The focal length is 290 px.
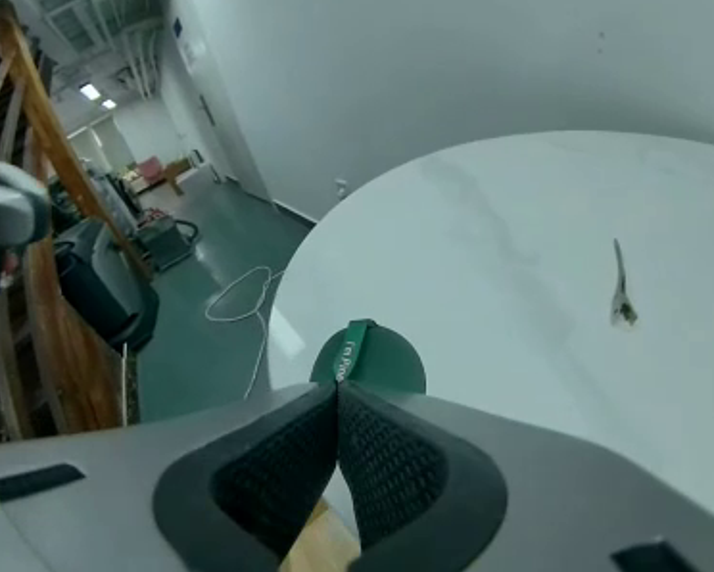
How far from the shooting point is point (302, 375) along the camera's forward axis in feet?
0.686

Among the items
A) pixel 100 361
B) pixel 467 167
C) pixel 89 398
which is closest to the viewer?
pixel 467 167

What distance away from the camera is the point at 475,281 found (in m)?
0.231

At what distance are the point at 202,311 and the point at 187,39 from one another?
7.898ft

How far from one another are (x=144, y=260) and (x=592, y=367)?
2690 mm

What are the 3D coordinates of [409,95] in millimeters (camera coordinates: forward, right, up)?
(692, 152, 524)

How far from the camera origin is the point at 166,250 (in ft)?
6.715

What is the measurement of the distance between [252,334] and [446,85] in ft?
4.192

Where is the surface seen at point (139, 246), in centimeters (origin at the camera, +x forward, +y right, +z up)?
(201.6, -179.2, 28.1)

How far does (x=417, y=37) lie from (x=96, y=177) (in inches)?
107.08

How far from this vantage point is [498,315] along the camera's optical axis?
202 mm

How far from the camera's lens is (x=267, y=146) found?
178.4cm

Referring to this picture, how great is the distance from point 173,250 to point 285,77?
1675 millimetres

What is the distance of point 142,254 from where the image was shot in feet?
6.684

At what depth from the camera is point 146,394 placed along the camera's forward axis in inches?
46.59

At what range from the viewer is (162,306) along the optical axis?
5.642 feet

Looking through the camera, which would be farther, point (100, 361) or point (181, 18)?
point (181, 18)

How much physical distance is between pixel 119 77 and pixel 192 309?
4.428 metres

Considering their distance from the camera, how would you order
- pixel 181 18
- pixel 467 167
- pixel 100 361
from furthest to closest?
pixel 181 18
pixel 100 361
pixel 467 167

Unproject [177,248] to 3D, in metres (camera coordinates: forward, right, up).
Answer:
(2.111, -1.466, 0.277)

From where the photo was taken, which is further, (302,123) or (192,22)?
(192,22)

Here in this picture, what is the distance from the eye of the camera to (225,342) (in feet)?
4.419

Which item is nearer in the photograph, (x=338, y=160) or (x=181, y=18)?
(x=338, y=160)
